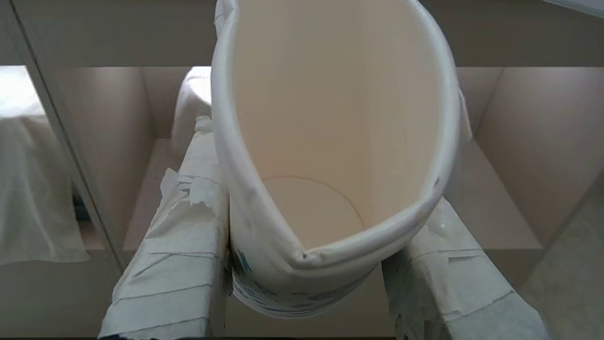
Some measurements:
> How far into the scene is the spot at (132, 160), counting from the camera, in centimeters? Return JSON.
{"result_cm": 81.5}
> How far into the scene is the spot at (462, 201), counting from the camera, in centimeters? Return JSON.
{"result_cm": 91.3}
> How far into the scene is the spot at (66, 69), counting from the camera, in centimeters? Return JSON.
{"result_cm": 53.7}
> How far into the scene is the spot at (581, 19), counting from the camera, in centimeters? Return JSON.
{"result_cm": 51.0}
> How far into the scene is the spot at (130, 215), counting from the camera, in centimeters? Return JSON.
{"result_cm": 80.4}
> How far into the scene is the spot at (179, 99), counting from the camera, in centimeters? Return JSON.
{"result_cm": 76.2}
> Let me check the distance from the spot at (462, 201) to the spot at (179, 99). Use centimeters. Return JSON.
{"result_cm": 63.2}
